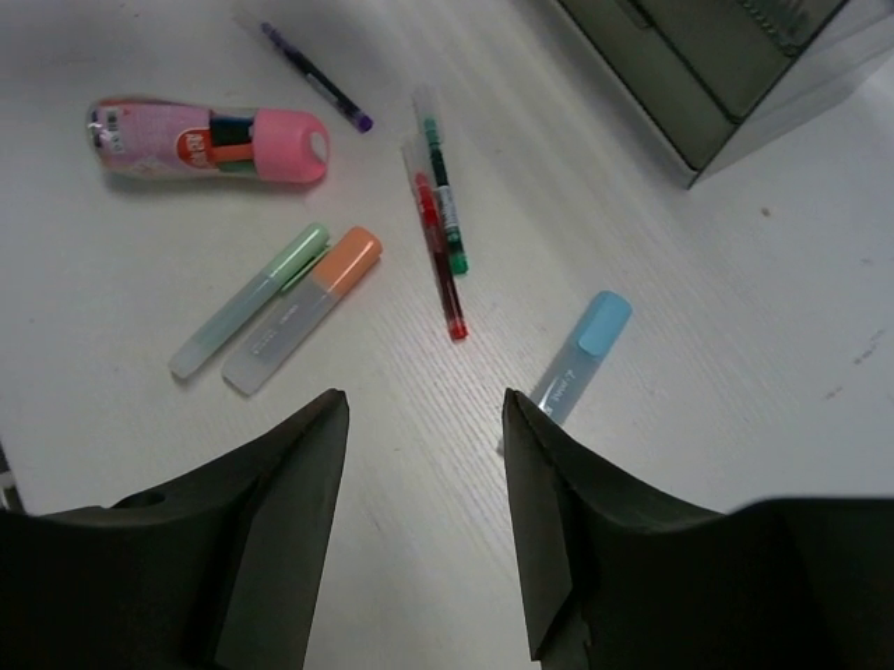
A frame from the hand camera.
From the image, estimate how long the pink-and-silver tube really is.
about 13.5 cm
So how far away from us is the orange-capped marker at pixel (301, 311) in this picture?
about 31.5 cm
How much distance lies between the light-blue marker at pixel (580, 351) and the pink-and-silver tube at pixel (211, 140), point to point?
about 24.8 cm
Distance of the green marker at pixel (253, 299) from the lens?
about 31.6 cm
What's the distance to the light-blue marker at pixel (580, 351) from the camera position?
about 31.7 cm
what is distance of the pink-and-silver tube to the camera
about 31.8 cm
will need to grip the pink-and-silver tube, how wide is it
about 3.8 cm
